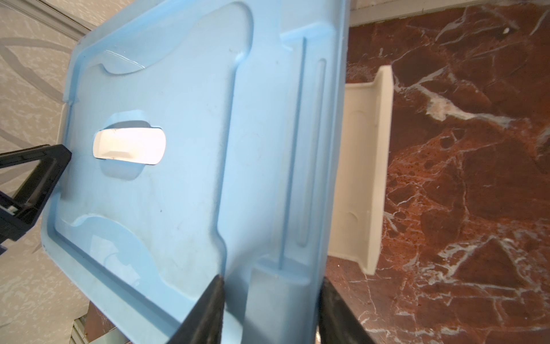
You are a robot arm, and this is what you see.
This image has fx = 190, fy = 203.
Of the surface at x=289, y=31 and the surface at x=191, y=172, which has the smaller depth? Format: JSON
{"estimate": "surface at x=289, y=31"}
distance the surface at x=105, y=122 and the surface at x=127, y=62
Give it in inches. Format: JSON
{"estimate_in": 2.2}
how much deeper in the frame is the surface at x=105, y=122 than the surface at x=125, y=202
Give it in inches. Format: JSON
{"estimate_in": 1.3}
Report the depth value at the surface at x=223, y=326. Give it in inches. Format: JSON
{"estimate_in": 3.6}
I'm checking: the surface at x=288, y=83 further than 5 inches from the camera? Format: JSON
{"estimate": false}
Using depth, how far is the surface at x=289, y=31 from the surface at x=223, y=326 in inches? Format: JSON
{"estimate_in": 5.2}
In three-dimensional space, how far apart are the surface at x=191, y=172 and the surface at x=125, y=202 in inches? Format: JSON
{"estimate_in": 3.0}
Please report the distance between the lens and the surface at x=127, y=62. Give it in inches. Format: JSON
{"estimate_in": 6.9}
